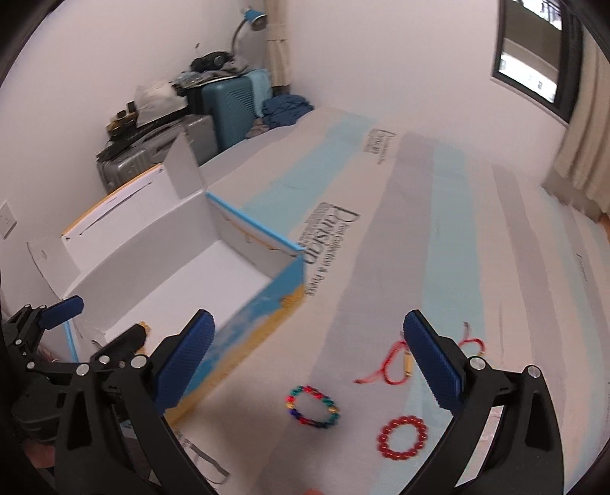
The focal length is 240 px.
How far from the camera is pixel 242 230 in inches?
14.08

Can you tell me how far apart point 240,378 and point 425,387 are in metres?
0.270

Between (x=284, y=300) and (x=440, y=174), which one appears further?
(x=440, y=174)

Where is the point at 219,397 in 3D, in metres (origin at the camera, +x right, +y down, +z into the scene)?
(-0.126, 0.206, 0.258)

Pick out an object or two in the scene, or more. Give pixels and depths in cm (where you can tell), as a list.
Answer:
- open white box (183, 232): 37.8 cm
- red bead bracelet (402, 437)
- multicolour bead bracelet (313, 406)

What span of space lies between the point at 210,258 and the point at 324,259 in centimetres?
22.1

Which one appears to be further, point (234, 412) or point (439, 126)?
point (439, 126)

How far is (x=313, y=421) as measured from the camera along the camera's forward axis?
0.806 feet

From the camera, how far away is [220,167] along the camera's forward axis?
0.703m

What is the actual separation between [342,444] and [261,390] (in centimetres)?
13.5

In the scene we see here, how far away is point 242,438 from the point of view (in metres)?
0.222

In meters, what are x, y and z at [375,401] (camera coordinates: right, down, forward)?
(0.089, 0.212, 0.267)

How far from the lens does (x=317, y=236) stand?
1.623ft

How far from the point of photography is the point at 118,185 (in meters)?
0.513

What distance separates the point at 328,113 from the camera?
38.71 inches

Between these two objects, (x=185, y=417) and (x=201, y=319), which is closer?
(x=201, y=319)

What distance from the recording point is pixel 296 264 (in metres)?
0.286

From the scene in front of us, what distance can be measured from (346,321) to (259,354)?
0.471 feet
